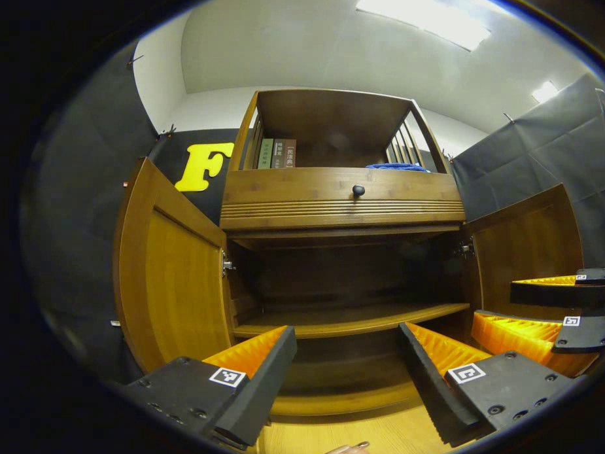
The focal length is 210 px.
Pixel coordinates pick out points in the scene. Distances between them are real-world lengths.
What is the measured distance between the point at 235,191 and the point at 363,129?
2.171ft

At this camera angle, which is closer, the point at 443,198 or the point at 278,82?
the point at 443,198

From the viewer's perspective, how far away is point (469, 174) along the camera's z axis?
105.3 cm

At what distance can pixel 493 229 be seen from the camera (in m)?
0.305

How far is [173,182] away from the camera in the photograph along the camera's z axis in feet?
2.803

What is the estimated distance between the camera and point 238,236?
41.1cm

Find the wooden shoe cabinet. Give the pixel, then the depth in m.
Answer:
[344,205], 0.415 m

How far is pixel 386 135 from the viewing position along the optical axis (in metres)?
0.804

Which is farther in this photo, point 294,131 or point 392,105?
point 294,131

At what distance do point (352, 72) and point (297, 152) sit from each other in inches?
58.74

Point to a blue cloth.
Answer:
(397, 166)

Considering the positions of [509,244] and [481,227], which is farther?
[481,227]

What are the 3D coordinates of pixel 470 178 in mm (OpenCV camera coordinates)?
(1122, -383, 1049)

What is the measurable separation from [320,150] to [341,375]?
104.5 cm

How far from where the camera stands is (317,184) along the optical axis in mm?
433

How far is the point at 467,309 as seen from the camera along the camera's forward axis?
0.359 m

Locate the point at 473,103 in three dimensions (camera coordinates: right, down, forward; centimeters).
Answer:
(184.4, -166.4, 137.2)

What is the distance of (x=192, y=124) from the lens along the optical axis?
4.737 ft

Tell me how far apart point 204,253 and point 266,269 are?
45.4 centimetres
